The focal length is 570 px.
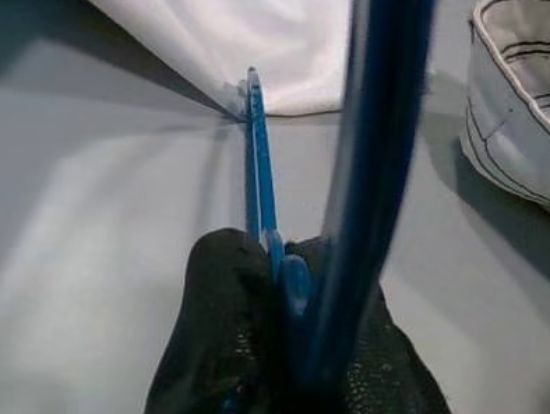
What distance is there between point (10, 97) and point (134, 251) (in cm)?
8.8

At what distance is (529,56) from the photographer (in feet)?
0.90

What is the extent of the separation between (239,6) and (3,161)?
0.441 feet

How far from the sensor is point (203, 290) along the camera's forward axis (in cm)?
7.2

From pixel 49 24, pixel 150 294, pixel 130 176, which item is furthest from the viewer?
pixel 49 24

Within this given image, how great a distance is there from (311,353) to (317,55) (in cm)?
23.9

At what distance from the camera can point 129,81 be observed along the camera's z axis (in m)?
0.24

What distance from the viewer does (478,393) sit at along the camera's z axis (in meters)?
0.18

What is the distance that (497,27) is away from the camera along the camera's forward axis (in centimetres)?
26.3

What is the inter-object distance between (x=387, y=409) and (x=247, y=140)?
0.605 ft

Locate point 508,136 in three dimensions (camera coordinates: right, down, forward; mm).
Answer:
(92, -27, 229)

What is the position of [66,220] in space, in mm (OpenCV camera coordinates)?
(-70, 5, 183)

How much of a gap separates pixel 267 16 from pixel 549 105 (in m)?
0.14

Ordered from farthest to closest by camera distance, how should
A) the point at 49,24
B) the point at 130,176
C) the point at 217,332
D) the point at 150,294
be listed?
the point at 49,24, the point at 130,176, the point at 150,294, the point at 217,332

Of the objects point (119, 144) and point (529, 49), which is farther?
point (529, 49)

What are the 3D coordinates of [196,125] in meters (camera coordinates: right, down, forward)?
(-0.033, -0.034, 0.236)

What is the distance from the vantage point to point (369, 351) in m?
0.07

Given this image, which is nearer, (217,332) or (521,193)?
(217,332)

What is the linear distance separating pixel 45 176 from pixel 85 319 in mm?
61

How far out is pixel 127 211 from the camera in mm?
193

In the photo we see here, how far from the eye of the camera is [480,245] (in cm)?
23.1

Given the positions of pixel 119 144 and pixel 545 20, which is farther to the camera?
pixel 545 20

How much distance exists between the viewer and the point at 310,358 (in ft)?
0.20
